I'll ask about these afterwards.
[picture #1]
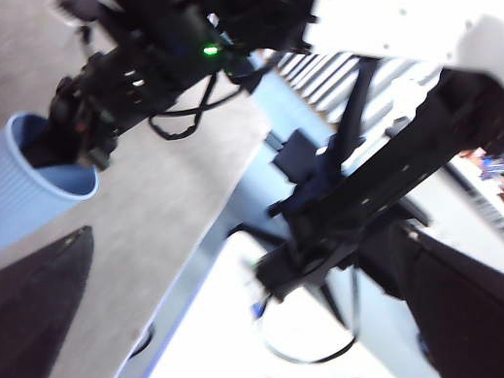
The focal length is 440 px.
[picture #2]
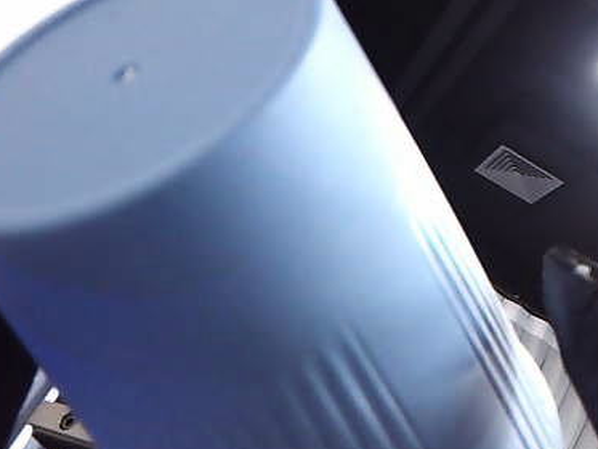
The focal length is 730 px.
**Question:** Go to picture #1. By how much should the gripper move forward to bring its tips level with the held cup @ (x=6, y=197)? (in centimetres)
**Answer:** About 18.3 centimeters.

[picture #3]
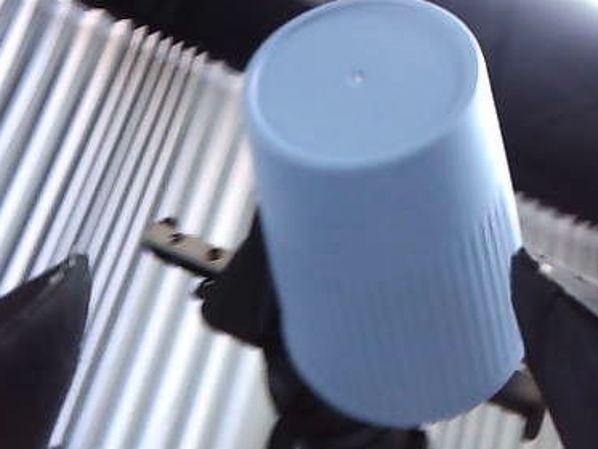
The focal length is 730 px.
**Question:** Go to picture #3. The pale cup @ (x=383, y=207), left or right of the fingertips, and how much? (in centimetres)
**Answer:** 1.8 centimeters right.

